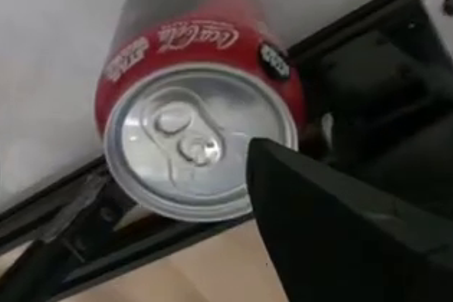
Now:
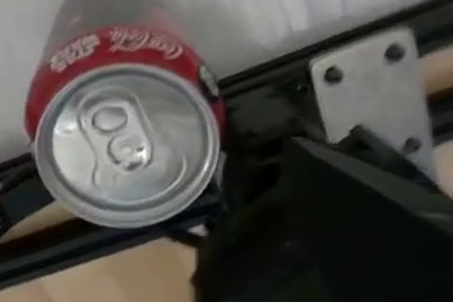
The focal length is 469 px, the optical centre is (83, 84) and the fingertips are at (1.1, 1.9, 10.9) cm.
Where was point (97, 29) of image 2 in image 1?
[145, 31]
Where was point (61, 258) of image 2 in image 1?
[179, 237]
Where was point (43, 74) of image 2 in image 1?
[103, 84]
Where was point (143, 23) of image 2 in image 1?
[197, 11]
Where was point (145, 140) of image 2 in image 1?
[214, 135]
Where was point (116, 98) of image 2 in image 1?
[175, 99]
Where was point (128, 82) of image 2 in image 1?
[185, 81]
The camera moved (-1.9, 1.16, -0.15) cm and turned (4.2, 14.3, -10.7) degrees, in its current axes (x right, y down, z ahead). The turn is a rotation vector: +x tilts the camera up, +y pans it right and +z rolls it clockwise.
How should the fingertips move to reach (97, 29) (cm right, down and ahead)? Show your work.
In image 1: (145, 31)
Lens distortion: small
With the camera's turn undone = (145, 31) rotated by (-4.2, -14.3, 10.7) degrees = (33, 67)
Shift in x = 33 − 97 = -64 px
Pixels from centre = 33 − 83 = -50 px
Depth = (focal length × move right − pixels from centre × move ahead) / shift = (469 × (-1.9) − (-50) × (-0.15)) / (-64) = (-891.1 − 7.5) / (-64) = -898.6 / (-64) = 14.0 cm
Right of the camera = (x − centre x) × depth / focal length = (97 − 83) × 14.0 / 469 = 0.4 cm
Down from the camera = (y − centre y) × depth / focal length = (29 − 84) × 14.0 / 469 = -1.6 cm
From the fingertips = (right, down, depth) − fingertips = (0.4, -1.6, 14.0) − (1.1, 1.9, 10.9) = (-0.7, -3.5, 3.1) cm
Between the fingers? no
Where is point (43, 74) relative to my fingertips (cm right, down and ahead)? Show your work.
In image 1: (103, 84)
Lens distortion: small
With the camera's turn undone = (103, 84) rotated by (-4.2, -14.3, 10.7) degrees = (-19, 111)
Shift in x = -19 − 43 = -62 px
Pixels from centre = -19 − 83 = -102 px
Depth = (focal length × move right − pixels from centre × move ahead) / shift = (469 × (-1.9) − (-102) × (-0.15)) / (-62) = (-891.1 − 15.3) / (-62) = -906.4 / (-62) = 14.6 cm
Right of the camera = (x − centre x) × depth / focal length = (43 − 83) × 14.6 / 469 = -1.2 cm
Down from the camera = (y − centre y) × depth / focal length = (74 − 84) × 14.6 / 469 = -0.3 cm
From the fingertips = (right, down, depth) − fingertips = (-1.2, -0.3, 14.6) − (1.1, 1.9, 10.9) = (-2.3, -2.2, 3.7) cm
Between the fingers? no
